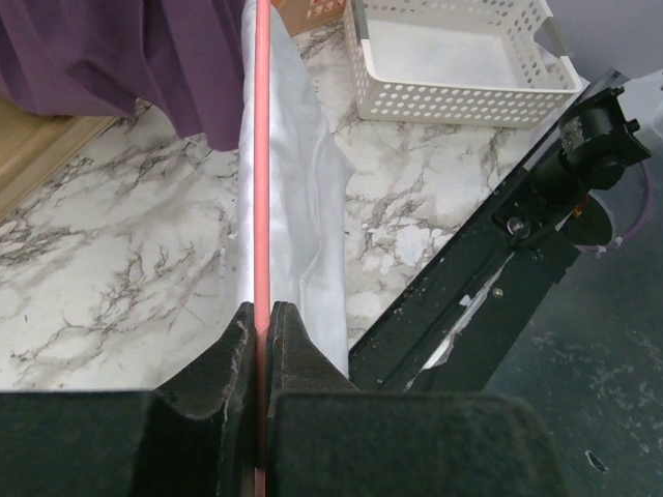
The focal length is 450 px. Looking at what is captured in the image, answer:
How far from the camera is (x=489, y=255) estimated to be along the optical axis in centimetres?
56.6

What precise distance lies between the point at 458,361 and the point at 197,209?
33.1 cm

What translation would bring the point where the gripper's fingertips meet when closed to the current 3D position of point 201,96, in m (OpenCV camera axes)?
(-0.085, -0.144, 0.208)

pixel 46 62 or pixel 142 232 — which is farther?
pixel 142 232

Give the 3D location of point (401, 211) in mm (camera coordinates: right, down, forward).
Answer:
(85, -45, 561)

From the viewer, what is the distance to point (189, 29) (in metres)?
0.305

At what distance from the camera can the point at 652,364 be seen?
55.7 centimetres

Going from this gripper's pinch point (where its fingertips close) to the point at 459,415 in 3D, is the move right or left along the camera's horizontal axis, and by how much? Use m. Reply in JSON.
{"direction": "right", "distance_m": 0.030}

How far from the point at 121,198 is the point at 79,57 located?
175 millimetres

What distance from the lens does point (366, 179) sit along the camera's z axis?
22.35 inches

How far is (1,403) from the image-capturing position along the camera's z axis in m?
0.031

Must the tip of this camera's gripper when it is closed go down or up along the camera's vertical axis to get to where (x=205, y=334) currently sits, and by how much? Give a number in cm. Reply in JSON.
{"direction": "down", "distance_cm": 6.6}

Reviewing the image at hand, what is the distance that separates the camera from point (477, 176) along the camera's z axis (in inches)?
24.23

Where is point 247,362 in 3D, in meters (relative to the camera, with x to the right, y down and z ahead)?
(-0.018, 0.024, 0.092)

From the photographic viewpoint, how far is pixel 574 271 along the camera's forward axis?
58.6 centimetres

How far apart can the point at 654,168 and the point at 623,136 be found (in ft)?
0.935

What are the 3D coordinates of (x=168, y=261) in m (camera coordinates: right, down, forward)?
(-0.172, 0.014, 0.458)

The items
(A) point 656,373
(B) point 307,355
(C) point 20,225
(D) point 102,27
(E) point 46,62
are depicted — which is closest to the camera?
(B) point 307,355

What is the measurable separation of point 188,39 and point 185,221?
215 millimetres

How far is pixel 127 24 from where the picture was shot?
0.311 metres

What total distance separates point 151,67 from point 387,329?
34.2cm

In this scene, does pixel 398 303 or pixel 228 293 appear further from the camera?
pixel 398 303

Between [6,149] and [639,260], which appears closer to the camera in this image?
[6,149]

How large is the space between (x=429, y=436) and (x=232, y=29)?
1.075ft

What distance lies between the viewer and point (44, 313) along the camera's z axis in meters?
0.405

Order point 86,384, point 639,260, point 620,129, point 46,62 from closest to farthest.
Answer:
point 46,62, point 86,384, point 620,129, point 639,260

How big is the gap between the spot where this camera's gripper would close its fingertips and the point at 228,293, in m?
0.327
